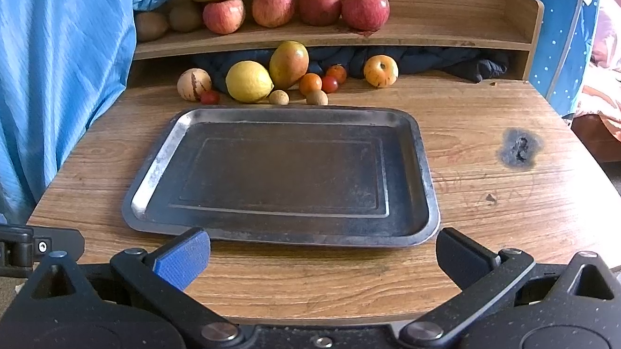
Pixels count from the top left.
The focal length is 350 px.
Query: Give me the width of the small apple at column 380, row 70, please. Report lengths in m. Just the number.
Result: 0.049
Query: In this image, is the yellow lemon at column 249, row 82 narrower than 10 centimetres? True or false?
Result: true
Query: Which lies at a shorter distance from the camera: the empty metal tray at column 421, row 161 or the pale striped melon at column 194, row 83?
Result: empty metal tray
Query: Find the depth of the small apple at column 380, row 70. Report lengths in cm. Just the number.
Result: 46.6
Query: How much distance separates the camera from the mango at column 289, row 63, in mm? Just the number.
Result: 449
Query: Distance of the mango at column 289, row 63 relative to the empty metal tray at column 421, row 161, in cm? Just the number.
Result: 21.5
